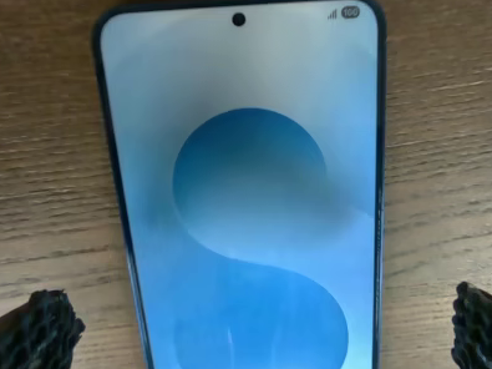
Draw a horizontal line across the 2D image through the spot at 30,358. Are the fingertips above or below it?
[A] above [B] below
[A] above
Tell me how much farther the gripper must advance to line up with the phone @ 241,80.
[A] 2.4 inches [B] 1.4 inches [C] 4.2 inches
[B] 1.4 inches
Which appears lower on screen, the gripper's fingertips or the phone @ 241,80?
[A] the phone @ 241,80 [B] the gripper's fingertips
[B] the gripper's fingertips
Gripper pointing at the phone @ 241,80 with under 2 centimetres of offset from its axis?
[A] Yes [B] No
[B] No
